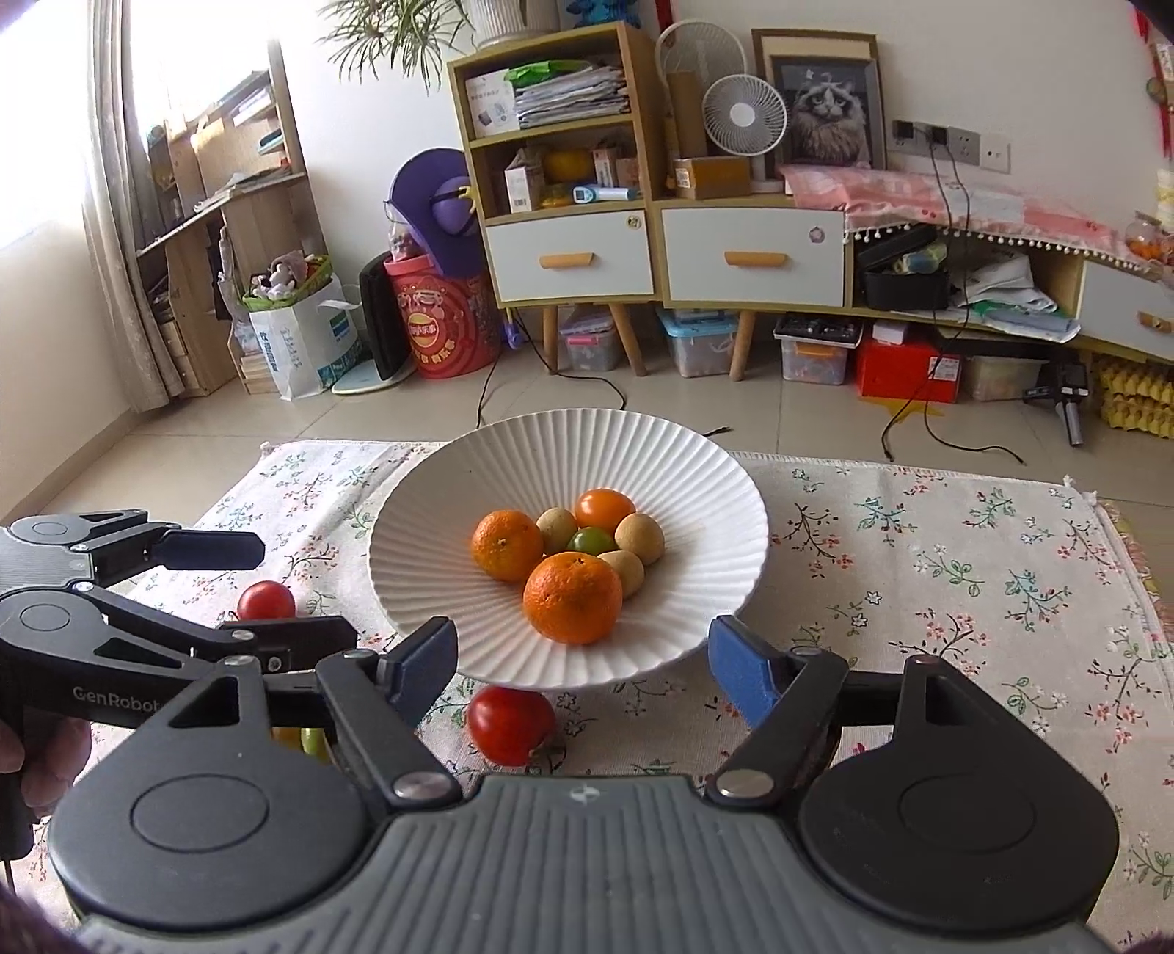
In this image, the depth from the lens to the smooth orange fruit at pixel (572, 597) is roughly 22 cm.
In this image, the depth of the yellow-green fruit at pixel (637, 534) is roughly 28 cm.
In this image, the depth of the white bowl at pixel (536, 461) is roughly 35 cm.
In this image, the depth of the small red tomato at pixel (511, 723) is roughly 20 cm.
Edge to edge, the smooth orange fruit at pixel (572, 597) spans 4 cm.
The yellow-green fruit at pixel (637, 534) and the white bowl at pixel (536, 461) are 10 cm apart.
